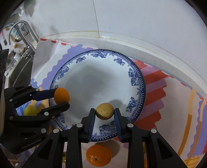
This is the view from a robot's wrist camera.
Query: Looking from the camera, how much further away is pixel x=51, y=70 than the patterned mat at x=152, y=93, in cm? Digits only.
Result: 6.5
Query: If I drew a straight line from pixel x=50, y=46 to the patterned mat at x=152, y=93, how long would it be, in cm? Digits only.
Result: 36.9
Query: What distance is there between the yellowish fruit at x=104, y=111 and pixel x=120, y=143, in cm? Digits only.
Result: 7.1
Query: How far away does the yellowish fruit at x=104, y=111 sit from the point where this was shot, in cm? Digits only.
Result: 10.8
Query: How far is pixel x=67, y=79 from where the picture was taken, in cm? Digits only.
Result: 17.9
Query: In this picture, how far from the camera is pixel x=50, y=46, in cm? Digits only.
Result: 22.5
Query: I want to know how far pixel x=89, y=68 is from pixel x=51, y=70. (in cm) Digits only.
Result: 13.7
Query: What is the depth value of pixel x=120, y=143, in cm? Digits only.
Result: 11.3
